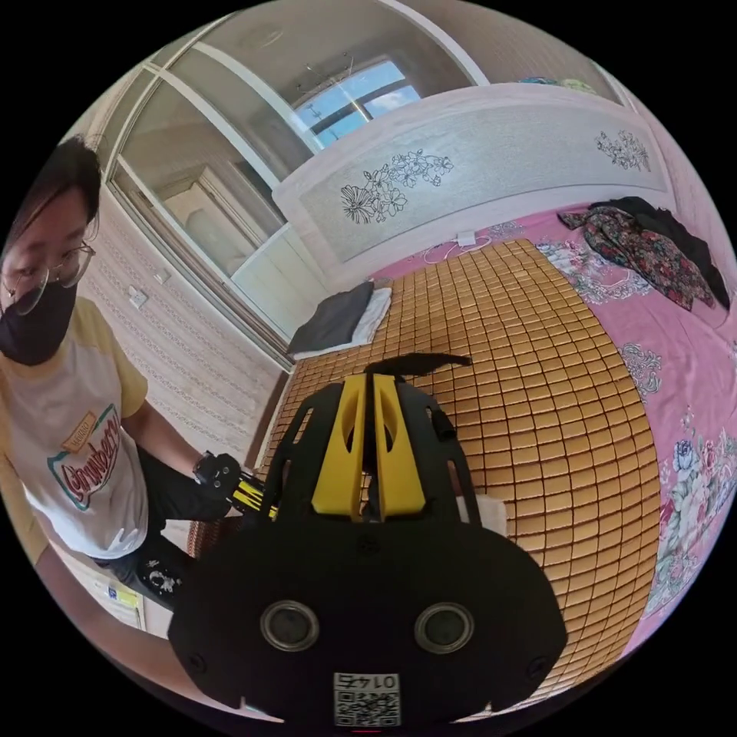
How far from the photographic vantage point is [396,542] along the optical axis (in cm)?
4.4

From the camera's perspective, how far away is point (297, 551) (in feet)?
0.135

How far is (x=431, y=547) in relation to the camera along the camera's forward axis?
4.2cm

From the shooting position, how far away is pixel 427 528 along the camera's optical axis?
47 mm

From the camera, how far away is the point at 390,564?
3.9cm

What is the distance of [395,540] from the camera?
45mm

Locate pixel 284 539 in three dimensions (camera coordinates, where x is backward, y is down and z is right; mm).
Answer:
(-44, 42, -22)

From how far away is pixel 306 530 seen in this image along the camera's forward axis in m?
0.047

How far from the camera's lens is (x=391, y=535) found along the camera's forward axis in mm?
46

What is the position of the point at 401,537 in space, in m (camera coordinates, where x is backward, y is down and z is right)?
(-0.045, 0.041, 0.008)

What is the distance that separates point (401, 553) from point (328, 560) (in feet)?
0.058

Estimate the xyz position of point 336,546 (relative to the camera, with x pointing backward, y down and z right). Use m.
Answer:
(-0.043, 0.042, -0.008)

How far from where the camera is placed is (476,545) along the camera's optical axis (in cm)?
4.1
